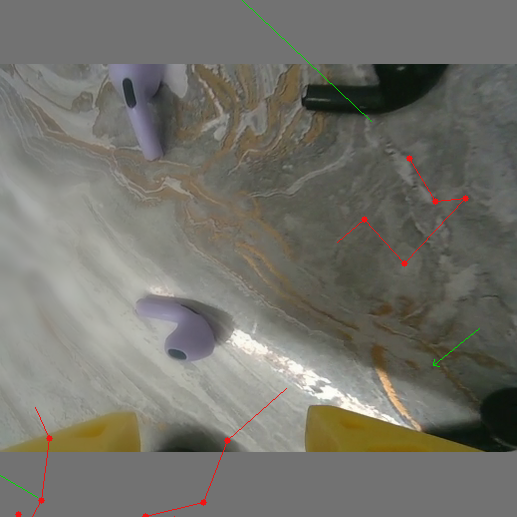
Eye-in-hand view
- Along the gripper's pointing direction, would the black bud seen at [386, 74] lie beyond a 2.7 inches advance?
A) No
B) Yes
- A) No
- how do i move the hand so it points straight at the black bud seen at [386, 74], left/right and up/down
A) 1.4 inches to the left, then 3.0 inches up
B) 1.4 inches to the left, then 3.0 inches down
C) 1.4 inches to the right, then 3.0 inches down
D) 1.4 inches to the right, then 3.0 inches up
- D) 1.4 inches to the right, then 3.0 inches up
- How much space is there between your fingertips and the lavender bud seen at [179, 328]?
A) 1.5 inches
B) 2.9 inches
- A) 1.5 inches
